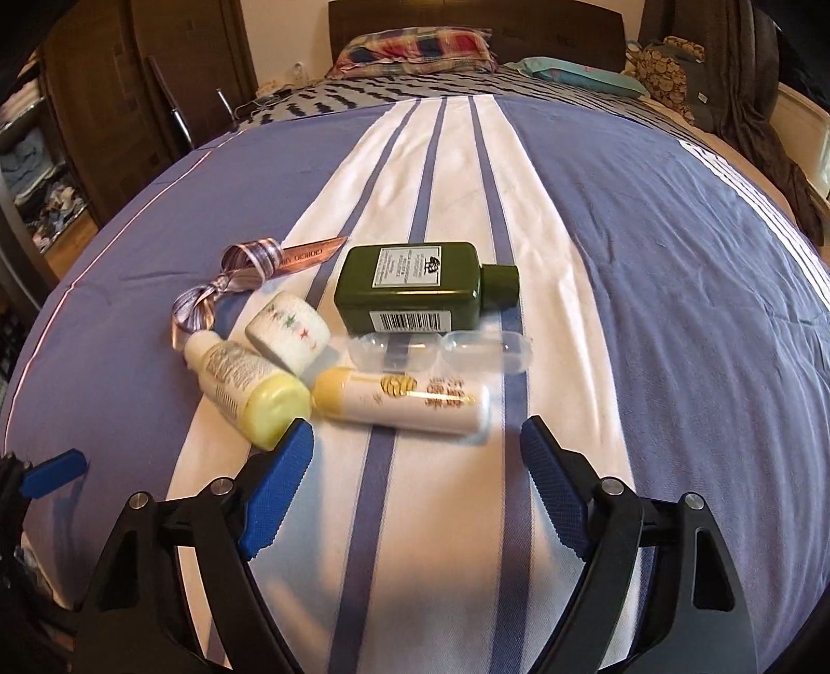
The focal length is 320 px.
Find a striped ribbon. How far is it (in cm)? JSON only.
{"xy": [252, 263], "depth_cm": 16.4}
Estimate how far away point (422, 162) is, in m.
0.28
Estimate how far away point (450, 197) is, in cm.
22.5
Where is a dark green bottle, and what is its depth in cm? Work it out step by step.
Position in the image: (390, 286)
Edges: (336, 290), (519, 284)
Span in pixels = √((519 - 336)² + (290 - 284)²) = 183 px
True span ≈ 8.1 cm
Depth = focal length · true span / span in pixels = 320 · 8.1 / 183 = 14.2 cm
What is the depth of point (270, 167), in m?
0.33
